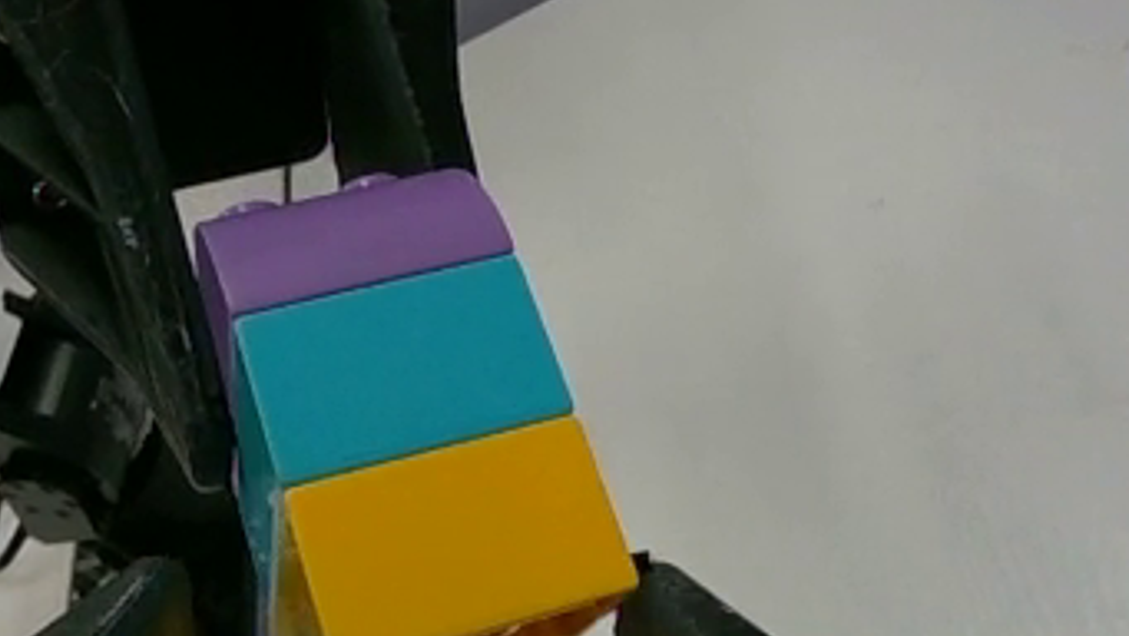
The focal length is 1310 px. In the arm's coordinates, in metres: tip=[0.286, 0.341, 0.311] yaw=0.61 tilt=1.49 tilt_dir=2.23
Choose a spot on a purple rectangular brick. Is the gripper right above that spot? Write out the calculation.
Purple rectangular brick: pixel (266, 256)
Spot straight below the gripper: (399, 585)
Offset right in the image ≈ 0.003 m
Offset up in the image ≈ 0.024 m
Image right, in the arm's axes = (cos(yaw), sin(yaw)) = (cos(0.61), sin(0.61)) = (0.820, 0.573)
Image up, in the arm's axes = (-sin(yaw), cos(yaw)) = (-0.573, 0.820)
Move = offset right × image right + offset up × image up = 0.003 × (0.820, 0.573) + 0.024 × (-0.573, 0.820) = (-0.011, 0.021) m
Target = tip + move = (0.286, 0.341) + (-0.011, 0.021) = (0.275, 0.362) m
Distance to move = √((-0.011)² + 0.021²) = 0.024 m
Lined up (within 0.02 m)? 0.024 ≥ 0.02, so no
